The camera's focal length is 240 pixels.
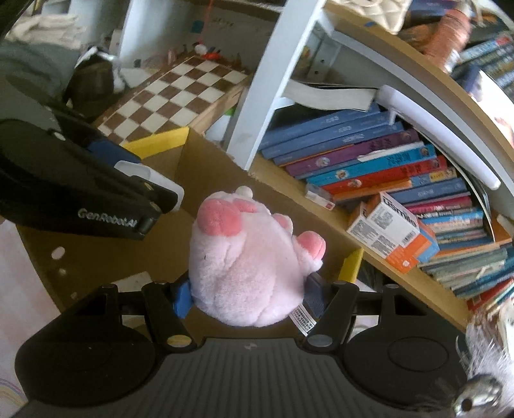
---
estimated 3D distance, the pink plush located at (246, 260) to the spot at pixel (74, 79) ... 41 centimetres
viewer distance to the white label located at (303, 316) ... 12 centimetres
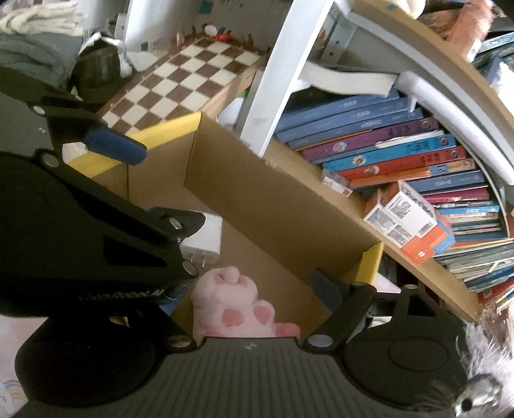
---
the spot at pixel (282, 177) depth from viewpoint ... 23 centimetres
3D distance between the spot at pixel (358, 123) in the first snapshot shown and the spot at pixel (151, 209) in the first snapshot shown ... 35 centimetres
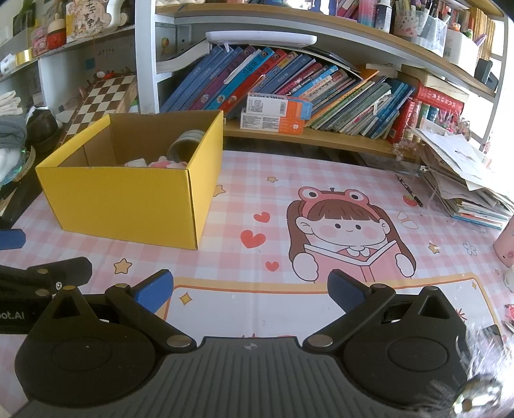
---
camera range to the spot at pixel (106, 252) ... 28 centimetres
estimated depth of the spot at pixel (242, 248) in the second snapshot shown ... 29 centimetres
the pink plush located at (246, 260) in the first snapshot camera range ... 10 centimetres
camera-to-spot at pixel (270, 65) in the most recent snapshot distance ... 47 centimetres
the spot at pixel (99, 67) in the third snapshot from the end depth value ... 27 centimetres
